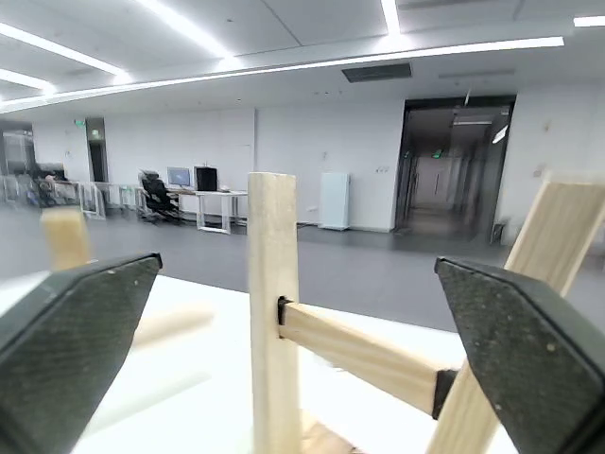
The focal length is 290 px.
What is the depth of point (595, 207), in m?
0.095
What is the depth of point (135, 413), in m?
0.270
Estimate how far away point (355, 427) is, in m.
0.264
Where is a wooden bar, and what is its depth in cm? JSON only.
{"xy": [395, 371], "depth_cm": 16.0}
